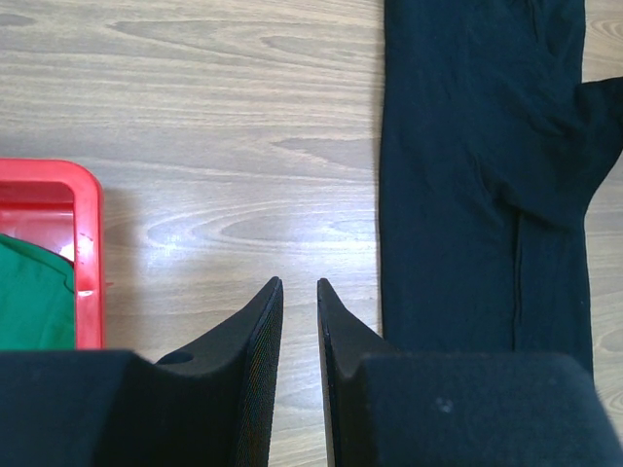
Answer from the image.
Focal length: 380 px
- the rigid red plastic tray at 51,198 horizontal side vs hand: left
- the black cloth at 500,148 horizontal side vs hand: right
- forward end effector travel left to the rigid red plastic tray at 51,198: 10.0 cm
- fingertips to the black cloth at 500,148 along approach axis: 24.5 cm
